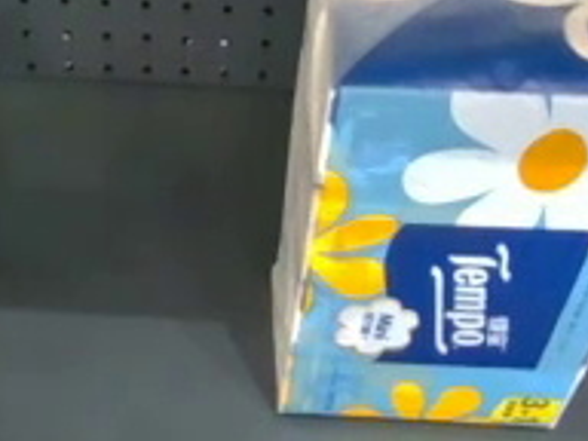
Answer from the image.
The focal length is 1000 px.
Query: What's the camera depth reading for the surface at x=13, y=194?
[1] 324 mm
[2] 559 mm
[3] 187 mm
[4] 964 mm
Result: [2] 559 mm
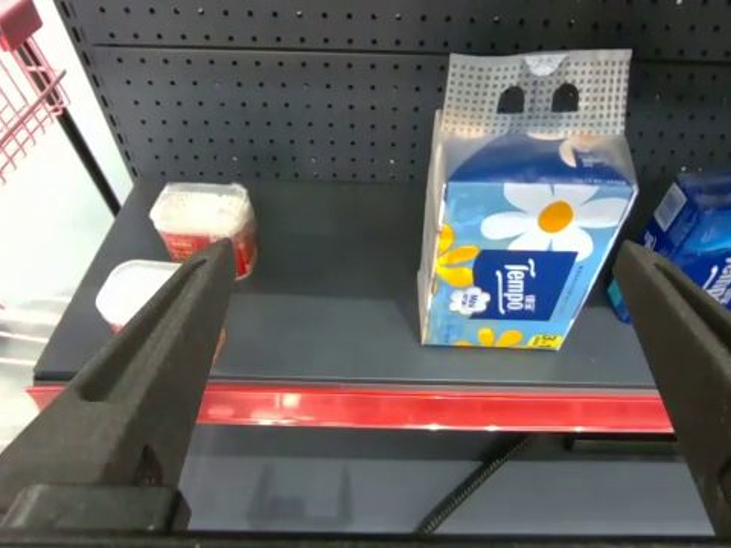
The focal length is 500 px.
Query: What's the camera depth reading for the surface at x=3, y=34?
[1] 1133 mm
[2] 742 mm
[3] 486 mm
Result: [3] 486 mm
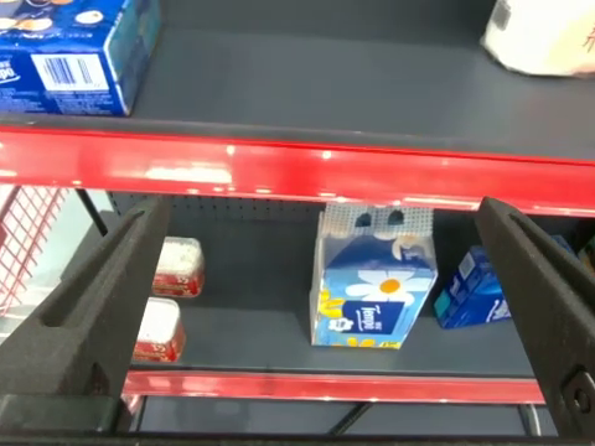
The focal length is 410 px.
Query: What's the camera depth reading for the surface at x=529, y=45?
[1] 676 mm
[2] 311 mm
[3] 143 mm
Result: [2] 311 mm
